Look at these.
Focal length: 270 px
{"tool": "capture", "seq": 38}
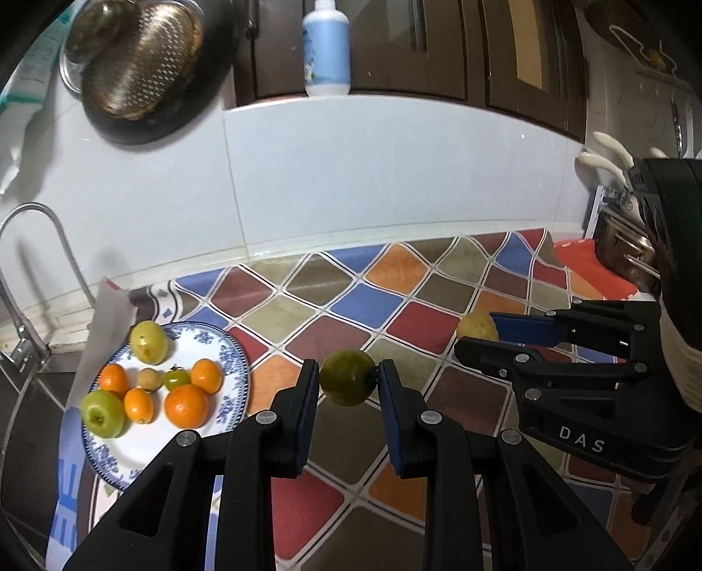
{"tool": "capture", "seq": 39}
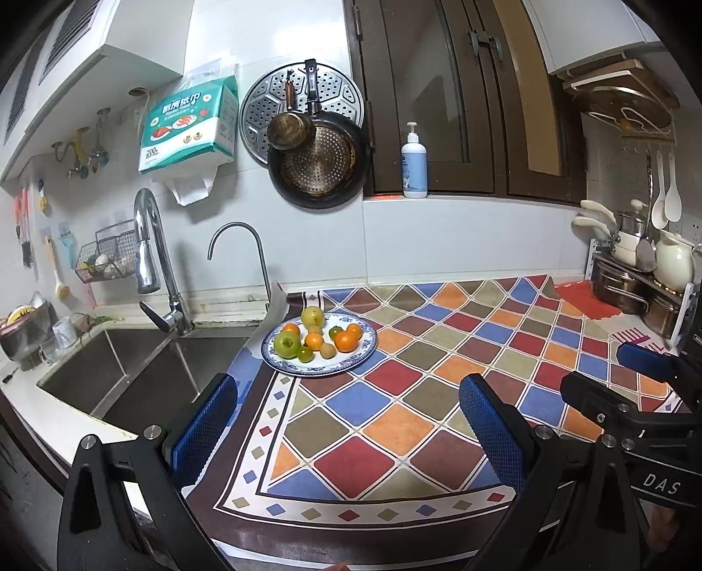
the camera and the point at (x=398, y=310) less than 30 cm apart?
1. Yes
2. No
2.
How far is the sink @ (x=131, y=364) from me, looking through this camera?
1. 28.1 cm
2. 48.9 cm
2.
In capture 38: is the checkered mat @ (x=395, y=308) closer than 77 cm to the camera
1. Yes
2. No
1.
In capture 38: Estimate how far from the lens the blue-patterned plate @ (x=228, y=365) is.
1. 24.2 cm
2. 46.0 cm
1.
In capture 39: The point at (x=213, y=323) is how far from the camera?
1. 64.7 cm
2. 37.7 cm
1.
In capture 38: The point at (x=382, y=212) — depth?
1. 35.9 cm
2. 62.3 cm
1.
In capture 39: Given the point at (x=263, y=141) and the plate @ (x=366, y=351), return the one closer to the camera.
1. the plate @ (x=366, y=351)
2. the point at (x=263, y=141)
1.
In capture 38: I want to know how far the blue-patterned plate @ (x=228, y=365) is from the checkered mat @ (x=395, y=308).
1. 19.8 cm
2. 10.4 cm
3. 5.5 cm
1.
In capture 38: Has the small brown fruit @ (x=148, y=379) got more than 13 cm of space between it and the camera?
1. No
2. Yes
2.
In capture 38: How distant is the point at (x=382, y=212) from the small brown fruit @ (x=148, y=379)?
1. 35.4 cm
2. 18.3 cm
1.
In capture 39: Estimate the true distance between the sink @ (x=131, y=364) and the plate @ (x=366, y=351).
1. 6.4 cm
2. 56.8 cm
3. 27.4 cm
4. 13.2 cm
2.
